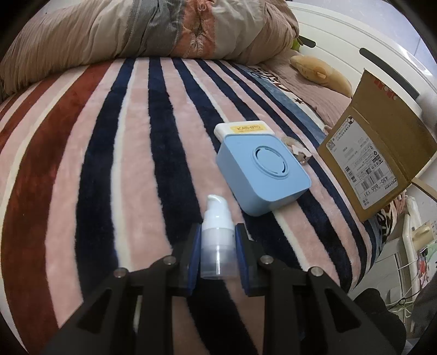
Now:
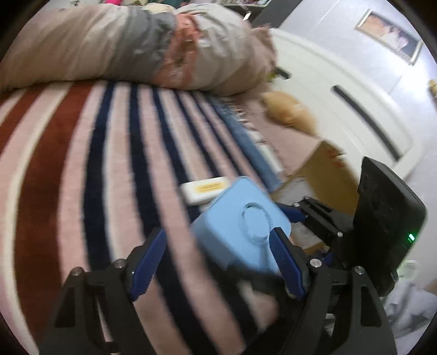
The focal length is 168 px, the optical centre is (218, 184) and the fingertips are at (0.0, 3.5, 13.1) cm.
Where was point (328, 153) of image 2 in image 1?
[376, 84]
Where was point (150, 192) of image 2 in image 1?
[173, 132]
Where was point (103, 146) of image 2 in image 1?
[118, 100]
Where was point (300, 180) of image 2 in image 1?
[348, 123]
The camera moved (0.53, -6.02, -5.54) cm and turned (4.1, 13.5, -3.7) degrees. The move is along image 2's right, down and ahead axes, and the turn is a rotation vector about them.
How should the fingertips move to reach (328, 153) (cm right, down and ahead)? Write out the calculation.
In image 1: (376, 84)
Lens distortion: too large to triangulate
Estimated depth ≈ 22.5 cm
Right of the camera ≈ 17.9 cm
Down from the camera ≈ -5.1 cm
Offset = (right, down, depth) − fingertips = (17.9, -5.1, 22.5) − (0.0, 3.5, 13.1) = (17.9, -8.6, 9.4) cm
Between the fingers? no
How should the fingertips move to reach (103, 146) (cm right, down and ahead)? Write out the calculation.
In image 1: (118, 100)
Lens distortion: too large to triangulate
Estimated depth ≈ 21.7 cm
Right of the camera ≈ -18.2 cm
Down from the camera ≈ -6.1 cm
Offset = (right, down, depth) − fingertips = (-18.2, -6.1, 21.7) − (0.0, 3.5, 13.1) = (-18.2, -9.6, 8.6) cm
Between the fingers? no
